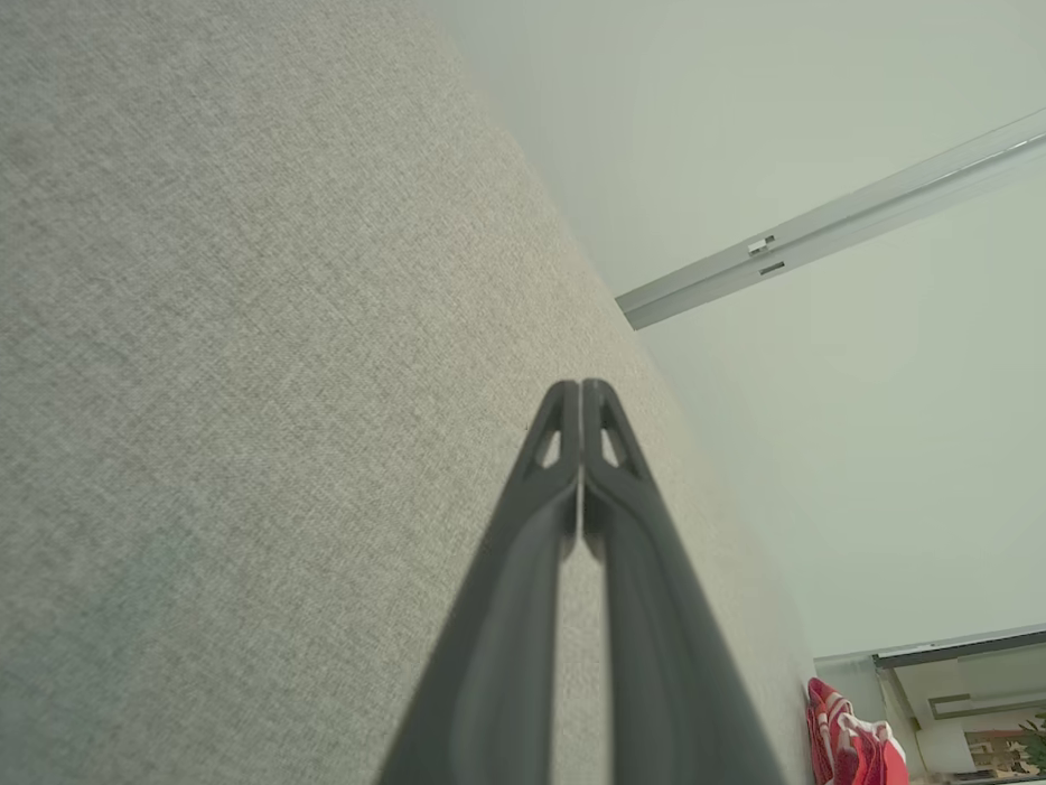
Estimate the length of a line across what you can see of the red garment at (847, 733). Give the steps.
Actual size ≈ 7.0 cm
Endpoints: (809, 733), (892, 733)
Size in the image = 892 − 809 = 83 px
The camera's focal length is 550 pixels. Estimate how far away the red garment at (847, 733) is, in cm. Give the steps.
Distance from the camera = focal length × actual size ÷ size in the image = 550 × 7.0 ÷ 83 = 46.4 cm
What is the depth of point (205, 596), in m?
0.128
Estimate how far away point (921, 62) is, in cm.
55.5
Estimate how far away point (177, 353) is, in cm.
13.7
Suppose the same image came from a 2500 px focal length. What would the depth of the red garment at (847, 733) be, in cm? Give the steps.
Distance from the camera = focal length × actual size ÷ size in the image = 2500 × 7.0 ÷ 83 = 210.8 cm
